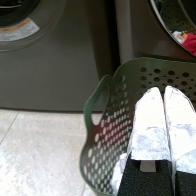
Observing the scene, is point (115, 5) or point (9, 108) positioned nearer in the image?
point (115, 5)

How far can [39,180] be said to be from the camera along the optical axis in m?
0.80

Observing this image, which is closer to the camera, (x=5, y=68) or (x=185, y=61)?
(x=185, y=61)

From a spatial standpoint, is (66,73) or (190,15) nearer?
(190,15)

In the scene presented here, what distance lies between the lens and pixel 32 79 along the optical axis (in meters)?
0.86

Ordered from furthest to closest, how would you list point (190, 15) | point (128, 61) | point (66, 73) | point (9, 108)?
1. point (9, 108)
2. point (66, 73)
3. point (128, 61)
4. point (190, 15)

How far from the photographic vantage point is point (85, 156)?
0.50 metres

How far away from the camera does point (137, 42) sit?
64.4 cm

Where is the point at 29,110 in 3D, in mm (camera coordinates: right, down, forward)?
(-256, 48, 1003)

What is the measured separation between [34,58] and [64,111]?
256 mm

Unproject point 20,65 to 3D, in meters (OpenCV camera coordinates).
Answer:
(-0.234, -0.102, 0.823)

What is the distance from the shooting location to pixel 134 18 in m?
0.59

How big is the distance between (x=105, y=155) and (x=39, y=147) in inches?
13.30

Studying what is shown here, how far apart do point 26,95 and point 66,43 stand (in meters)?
0.29

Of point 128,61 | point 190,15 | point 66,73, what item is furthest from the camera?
point 66,73

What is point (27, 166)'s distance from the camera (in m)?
0.84

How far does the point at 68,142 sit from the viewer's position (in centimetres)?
87.8

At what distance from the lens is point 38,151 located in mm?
873

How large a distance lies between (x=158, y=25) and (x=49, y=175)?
557 millimetres

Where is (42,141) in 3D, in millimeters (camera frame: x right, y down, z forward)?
(-186, 150, 897)

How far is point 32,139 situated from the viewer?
2.988ft

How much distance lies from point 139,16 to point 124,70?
0.467 ft

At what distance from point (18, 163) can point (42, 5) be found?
496 millimetres
